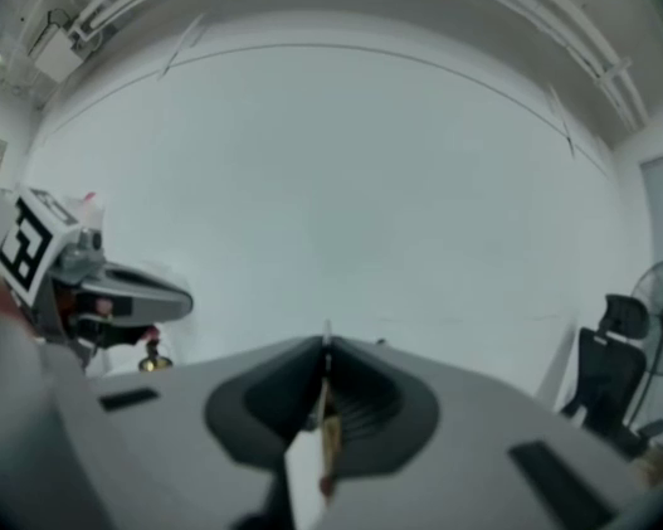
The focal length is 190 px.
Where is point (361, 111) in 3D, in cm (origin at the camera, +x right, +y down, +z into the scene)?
(11.3, -55.0, 55.0)

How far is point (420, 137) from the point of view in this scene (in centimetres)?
55.5

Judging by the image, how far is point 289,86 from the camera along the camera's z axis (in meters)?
0.54

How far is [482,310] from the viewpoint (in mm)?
570

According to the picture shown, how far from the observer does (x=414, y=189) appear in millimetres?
560

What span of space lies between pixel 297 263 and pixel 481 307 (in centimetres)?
65.1

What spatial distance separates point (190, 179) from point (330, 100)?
598 millimetres

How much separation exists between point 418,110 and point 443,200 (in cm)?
37.8

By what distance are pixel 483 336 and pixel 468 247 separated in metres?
0.34

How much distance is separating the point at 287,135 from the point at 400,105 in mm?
449

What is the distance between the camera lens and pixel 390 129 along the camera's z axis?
1.816 feet

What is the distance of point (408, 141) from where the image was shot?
0.56 meters

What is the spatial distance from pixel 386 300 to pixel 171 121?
45.14 inches

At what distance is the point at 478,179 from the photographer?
0.56 metres

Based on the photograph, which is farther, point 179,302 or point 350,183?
point 350,183

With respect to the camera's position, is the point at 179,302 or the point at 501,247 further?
the point at 501,247

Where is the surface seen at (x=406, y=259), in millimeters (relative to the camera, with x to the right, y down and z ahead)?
(234, -13, 564)

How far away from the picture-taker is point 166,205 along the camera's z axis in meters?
0.55

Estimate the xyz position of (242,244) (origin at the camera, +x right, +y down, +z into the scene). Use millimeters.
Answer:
(-282, -60, 559)

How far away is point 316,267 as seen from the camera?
0.56m
